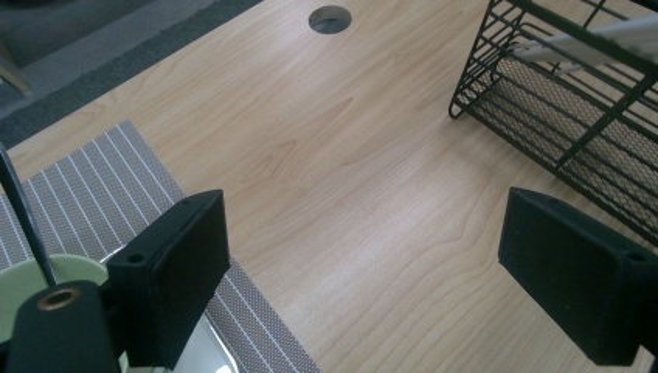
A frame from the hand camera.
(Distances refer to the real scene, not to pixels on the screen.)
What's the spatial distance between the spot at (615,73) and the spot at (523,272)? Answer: Around 13 inches.
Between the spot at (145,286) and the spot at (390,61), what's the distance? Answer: Around 13 inches.
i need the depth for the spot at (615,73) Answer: Around 12 inches.
